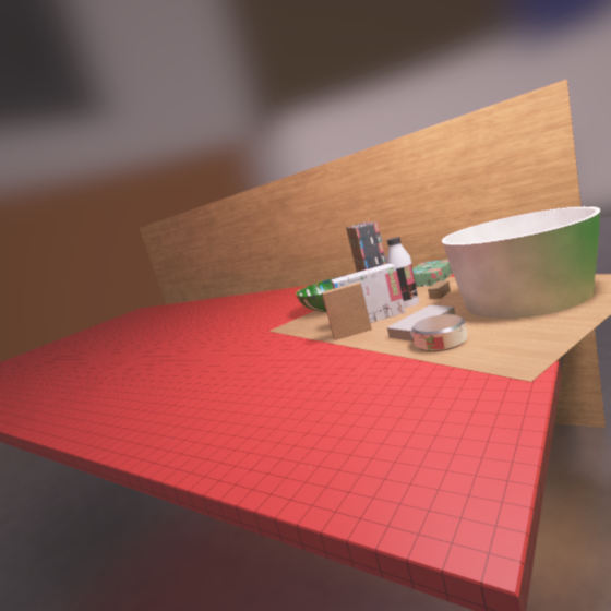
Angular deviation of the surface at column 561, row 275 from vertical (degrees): 9°
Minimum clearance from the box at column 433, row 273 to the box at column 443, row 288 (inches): 2.5 in
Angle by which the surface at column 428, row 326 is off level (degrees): 1°
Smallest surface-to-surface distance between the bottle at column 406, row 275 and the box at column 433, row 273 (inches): 4.3 in
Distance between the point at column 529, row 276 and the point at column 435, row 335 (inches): 7.2 in
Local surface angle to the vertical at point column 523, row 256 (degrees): 8°
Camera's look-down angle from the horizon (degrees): 13°
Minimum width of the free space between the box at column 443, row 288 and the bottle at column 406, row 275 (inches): 0.9 in
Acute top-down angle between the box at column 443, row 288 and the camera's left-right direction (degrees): 50°
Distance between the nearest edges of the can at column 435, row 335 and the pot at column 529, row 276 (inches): 2.9 in
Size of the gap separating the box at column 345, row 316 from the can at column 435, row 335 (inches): 5.4 in
